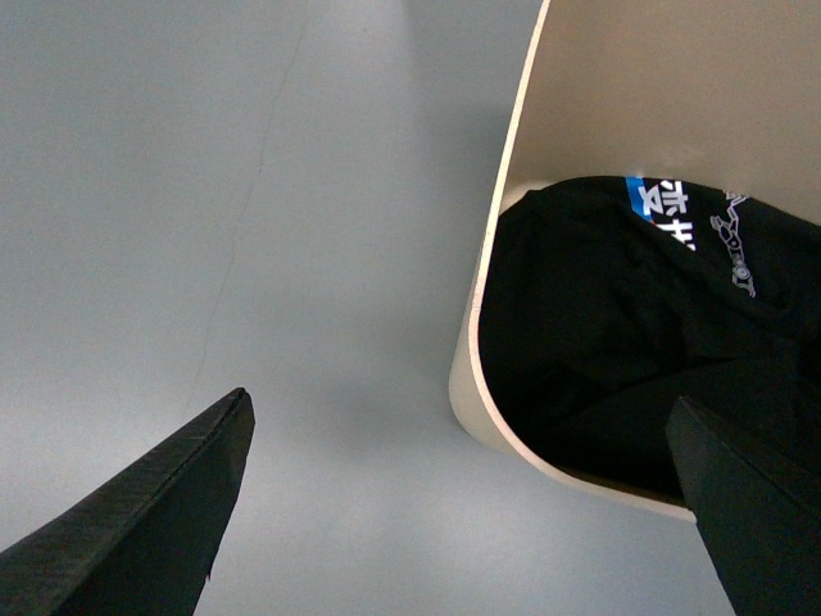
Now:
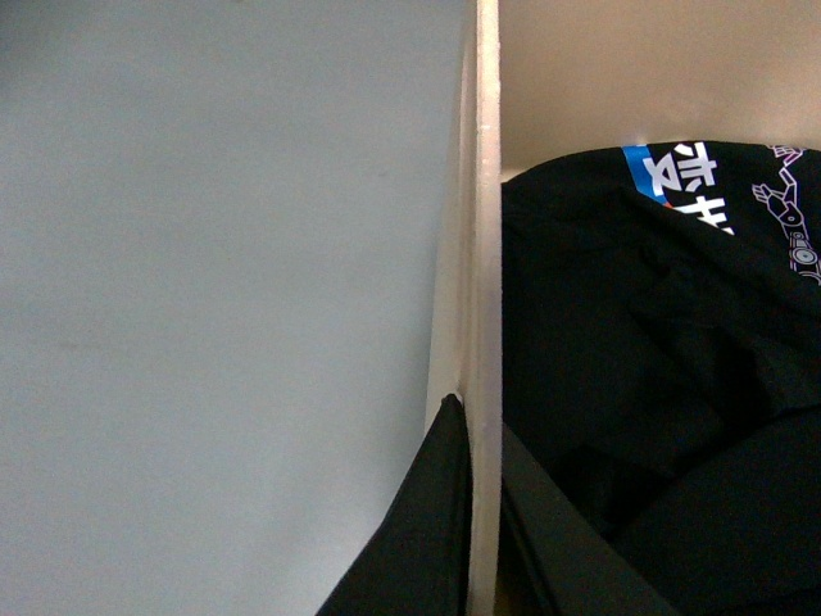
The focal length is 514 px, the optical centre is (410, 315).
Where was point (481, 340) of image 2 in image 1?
moved
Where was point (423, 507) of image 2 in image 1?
on the gripper
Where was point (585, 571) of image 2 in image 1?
on the gripper
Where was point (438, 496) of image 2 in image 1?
on the gripper
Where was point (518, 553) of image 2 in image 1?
on the gripper
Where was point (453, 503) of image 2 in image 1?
on the gripper
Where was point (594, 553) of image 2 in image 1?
on the gripper
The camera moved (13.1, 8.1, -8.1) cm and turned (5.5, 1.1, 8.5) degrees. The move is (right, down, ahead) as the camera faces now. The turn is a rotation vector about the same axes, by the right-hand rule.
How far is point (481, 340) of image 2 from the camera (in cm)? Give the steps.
In image 1: it moved, so can't triangulate
Depth ≈ 7.5 cm
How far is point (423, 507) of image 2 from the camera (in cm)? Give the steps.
In image 1: it moves with the camera, so can't triangulate
Depth ≈ 6.9 cm
